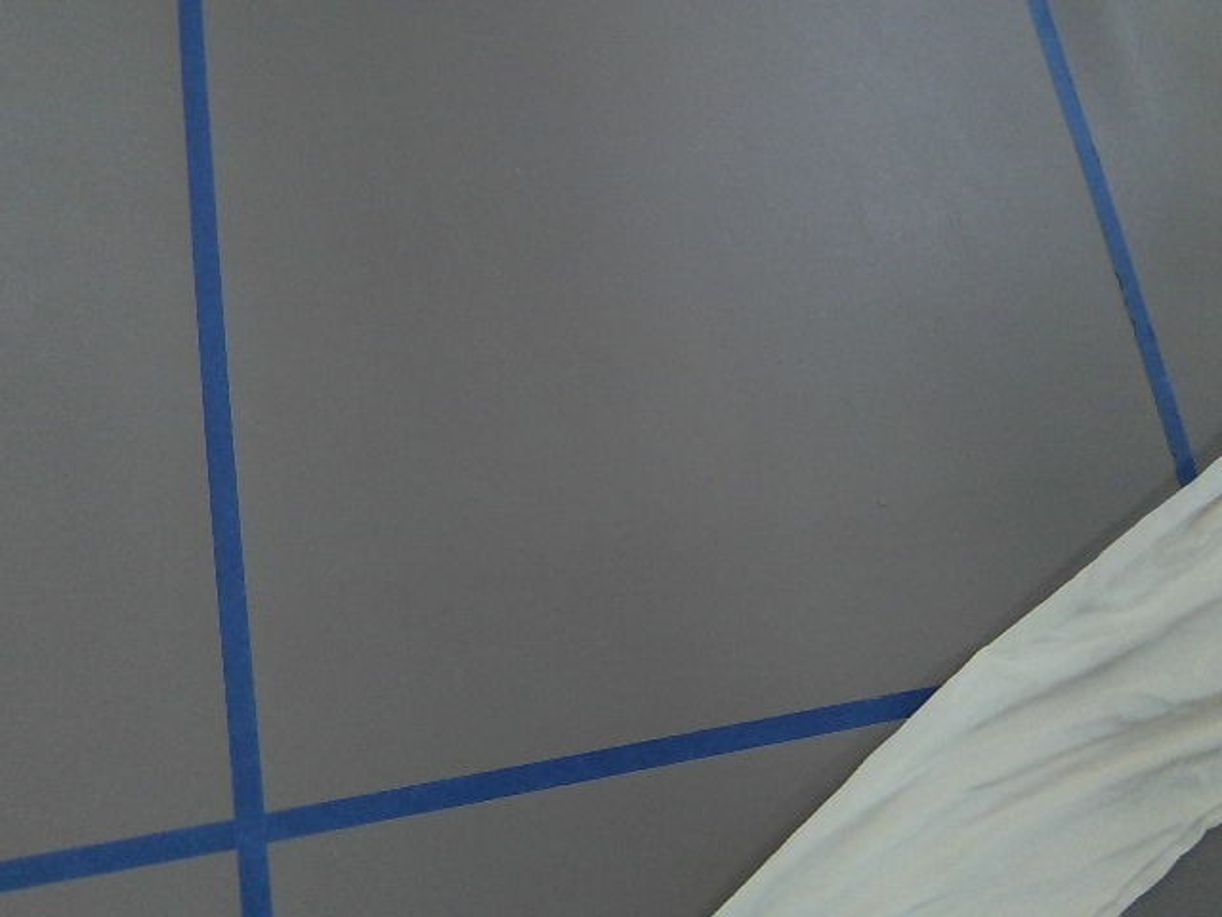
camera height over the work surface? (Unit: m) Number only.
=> 0.344
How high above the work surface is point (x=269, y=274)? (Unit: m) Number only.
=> 0.000
